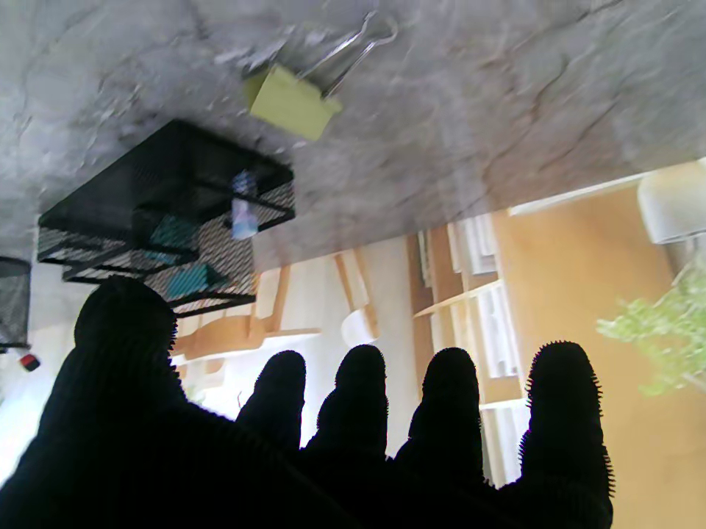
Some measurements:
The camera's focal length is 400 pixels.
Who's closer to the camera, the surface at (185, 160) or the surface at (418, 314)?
The surface at (185, 160).
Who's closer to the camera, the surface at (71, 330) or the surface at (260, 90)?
The surface at (260, 90).
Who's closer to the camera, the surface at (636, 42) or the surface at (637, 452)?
The surface at (636, 42).
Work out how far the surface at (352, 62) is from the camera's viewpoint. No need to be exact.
0.22 m.
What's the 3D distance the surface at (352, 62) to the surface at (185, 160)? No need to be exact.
0.13 m.
